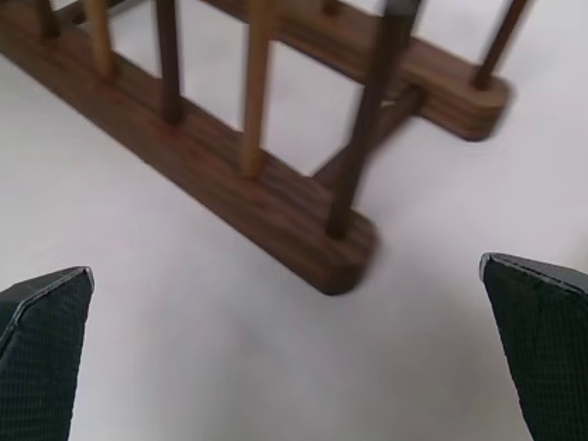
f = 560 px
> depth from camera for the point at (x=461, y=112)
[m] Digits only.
0.24
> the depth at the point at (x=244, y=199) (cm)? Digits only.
19
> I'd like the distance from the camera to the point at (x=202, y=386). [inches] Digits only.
7
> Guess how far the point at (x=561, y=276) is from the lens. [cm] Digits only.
9
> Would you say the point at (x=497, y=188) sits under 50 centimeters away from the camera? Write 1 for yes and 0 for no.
1
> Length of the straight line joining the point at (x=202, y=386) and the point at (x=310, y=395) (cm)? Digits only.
3
